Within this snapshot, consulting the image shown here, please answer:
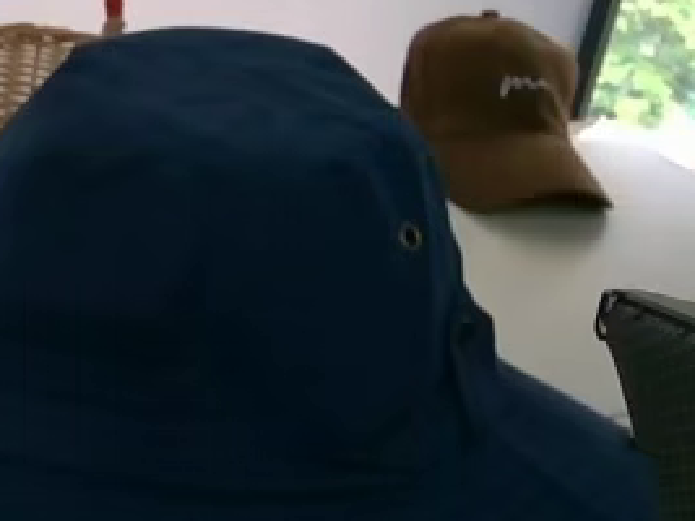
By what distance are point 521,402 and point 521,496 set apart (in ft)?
0.134

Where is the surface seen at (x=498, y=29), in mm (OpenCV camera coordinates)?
(117, -185, 850)

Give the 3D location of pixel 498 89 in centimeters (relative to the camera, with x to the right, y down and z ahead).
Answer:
(11.4, -13.3, 82.9)

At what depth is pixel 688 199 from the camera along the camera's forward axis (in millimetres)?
881

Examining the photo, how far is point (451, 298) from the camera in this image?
310 mm

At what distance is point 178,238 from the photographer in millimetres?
273

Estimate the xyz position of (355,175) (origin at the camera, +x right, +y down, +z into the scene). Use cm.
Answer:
(0.1, -2.4, 29.1)

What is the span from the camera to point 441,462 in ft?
0.994

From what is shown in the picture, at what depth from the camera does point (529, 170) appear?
0.803 meters

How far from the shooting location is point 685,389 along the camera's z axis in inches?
3.84

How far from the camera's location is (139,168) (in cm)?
27.5

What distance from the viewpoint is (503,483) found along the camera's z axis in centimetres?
30.6

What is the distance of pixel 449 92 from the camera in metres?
0.843
